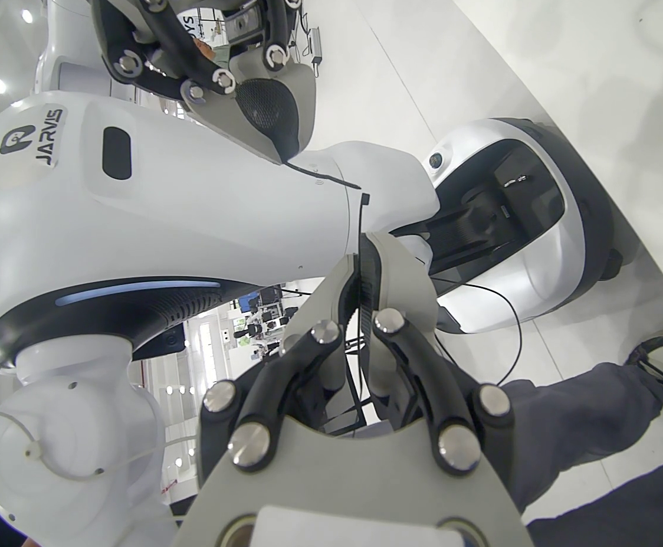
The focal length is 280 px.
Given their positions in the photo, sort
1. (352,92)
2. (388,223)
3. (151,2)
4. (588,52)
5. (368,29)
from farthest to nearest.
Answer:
(352,92) → (368,29) → (388,223) → (588,52) → (151,2)

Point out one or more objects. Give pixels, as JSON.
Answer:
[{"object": "tie", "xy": [325, 176]}]

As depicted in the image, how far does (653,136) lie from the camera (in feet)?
0.59

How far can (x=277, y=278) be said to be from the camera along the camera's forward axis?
39.9 cm

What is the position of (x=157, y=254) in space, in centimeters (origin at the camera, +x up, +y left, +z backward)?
(1.8, 16.3, -26.8)

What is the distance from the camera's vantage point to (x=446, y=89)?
3.827ft

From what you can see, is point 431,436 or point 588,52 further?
point 588,52

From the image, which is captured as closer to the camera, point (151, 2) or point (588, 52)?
point (151, 2)

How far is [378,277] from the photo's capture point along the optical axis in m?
0.10

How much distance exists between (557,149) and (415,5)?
3.965 feet

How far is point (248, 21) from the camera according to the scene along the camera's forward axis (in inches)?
4.29

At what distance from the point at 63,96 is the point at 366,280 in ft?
1.16

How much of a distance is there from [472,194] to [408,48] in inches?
40.88

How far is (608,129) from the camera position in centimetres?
20.6

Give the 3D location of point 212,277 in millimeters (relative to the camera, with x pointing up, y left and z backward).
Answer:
(-3, 132, -319)

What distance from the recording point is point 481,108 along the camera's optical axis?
1.04m

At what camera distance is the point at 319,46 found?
2173 millimetres

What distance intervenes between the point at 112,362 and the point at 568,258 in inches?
30.69
